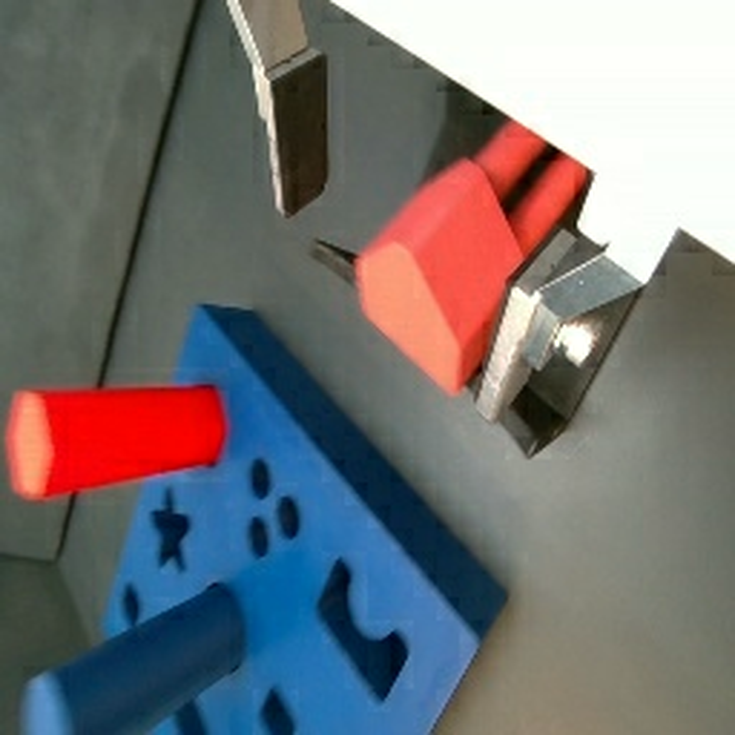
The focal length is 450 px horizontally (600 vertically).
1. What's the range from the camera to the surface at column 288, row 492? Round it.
Roughly 0.26 m from the viewpoint.
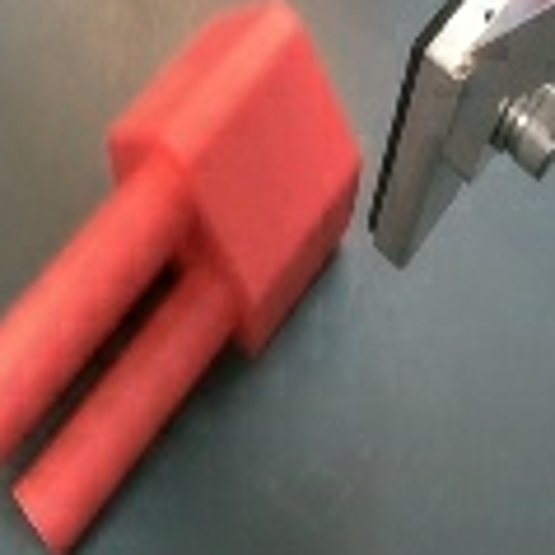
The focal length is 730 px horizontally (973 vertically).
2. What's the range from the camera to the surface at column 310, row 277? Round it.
Roughly 0.19 m from the viewpoint.
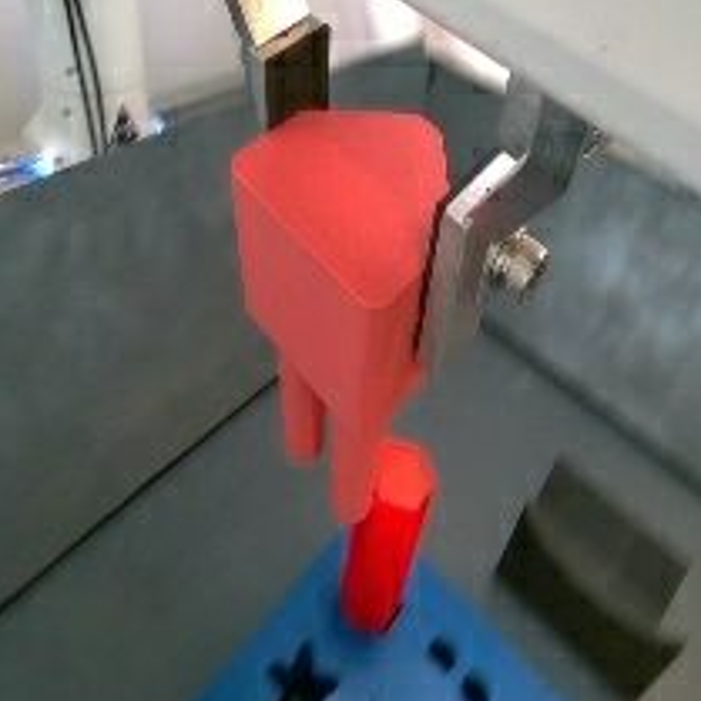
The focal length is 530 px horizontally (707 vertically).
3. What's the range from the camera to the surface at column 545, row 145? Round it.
Roughly 0.10 m from the viewpoint.
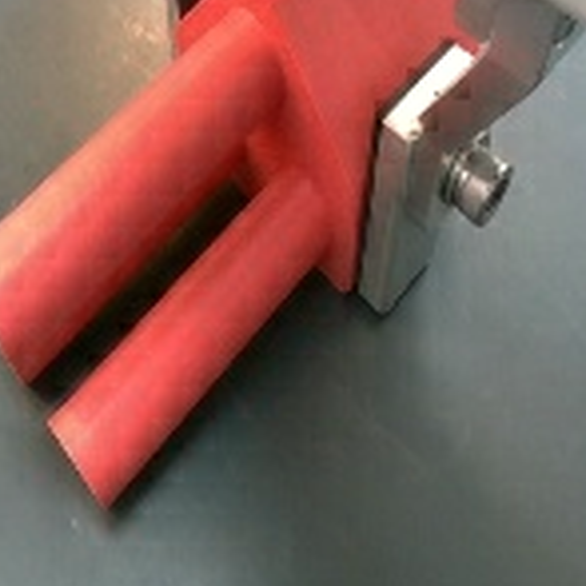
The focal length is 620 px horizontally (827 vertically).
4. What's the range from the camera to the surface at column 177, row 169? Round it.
Roughly 0.11 m from the viewpoint.
